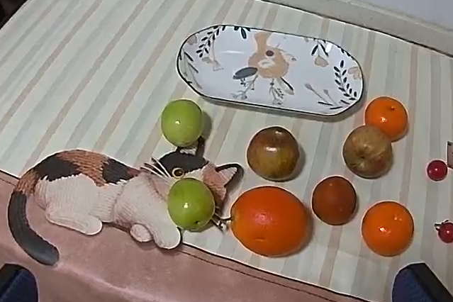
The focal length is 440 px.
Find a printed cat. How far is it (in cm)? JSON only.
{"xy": [86, 191], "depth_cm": 53.7}
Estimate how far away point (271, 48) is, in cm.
67.7
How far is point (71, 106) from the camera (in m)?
0.616
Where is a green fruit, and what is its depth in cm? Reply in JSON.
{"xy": [192, 207], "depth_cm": 48.2}
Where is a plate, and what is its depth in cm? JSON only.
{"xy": [247, 66], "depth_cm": 65.9}
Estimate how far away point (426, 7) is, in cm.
67.1
